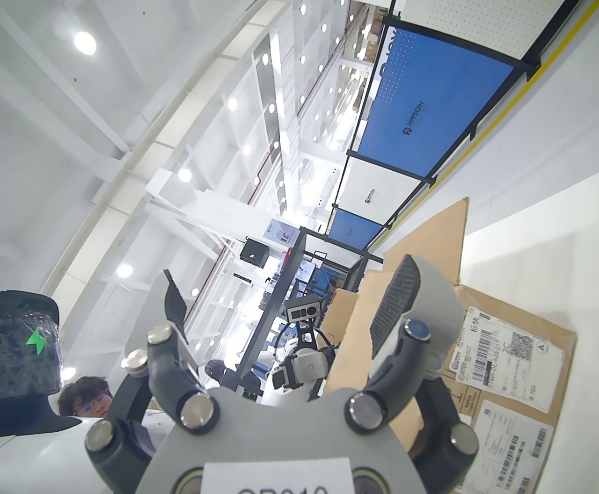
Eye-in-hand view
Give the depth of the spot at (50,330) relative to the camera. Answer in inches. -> 16.9 inches
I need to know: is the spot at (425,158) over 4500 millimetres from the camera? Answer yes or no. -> no
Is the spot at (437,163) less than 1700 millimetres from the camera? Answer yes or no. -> no
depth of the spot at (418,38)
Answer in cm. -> 163.1 centimetres
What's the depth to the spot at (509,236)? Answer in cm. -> 40.4 centimetres
